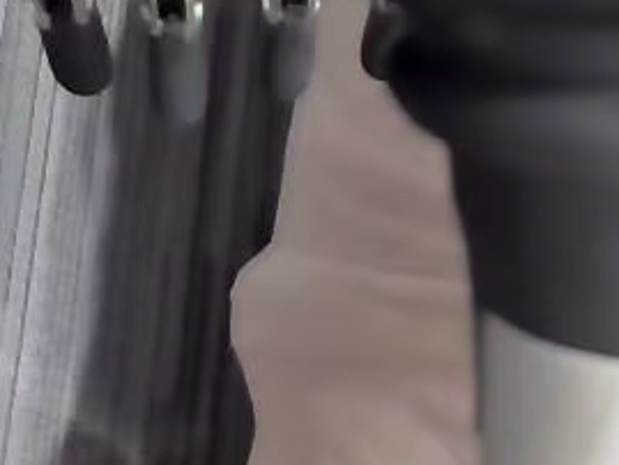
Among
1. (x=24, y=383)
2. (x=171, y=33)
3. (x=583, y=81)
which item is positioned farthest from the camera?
(x=24, y=383)

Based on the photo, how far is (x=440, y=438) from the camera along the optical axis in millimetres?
312

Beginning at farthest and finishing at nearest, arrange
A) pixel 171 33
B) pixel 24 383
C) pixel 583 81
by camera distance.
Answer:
pixel 24 383 > pixel 171 33 > pixel 583 81

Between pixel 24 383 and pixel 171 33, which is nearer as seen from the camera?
pixel 171 33

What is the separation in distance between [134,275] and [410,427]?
1.152 feet

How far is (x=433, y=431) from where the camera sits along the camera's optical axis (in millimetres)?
316

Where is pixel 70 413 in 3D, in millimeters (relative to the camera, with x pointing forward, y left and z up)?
(574, 203, -153)

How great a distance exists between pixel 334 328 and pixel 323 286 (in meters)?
0.03

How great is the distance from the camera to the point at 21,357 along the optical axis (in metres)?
0.55

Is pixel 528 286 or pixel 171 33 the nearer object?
pixel 528 286

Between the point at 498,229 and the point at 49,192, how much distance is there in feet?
1.81

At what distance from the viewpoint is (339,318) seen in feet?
1.29

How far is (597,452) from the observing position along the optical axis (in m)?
0.07

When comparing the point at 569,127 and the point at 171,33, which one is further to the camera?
the point at 171,33

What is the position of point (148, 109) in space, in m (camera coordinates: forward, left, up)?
(0.619, 0.148, 0.112)

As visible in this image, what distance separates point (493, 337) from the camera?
0.07 metres

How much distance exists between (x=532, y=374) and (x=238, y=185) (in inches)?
24.03

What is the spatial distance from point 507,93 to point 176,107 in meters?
0.13

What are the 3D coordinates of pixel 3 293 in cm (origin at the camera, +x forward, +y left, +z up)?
(54.3, 24.8, -5.0)

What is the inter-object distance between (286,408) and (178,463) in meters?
0.28

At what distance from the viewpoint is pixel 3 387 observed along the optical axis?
1.780ft

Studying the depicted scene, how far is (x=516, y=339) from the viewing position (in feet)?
0.24

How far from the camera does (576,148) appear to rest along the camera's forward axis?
5.9cm
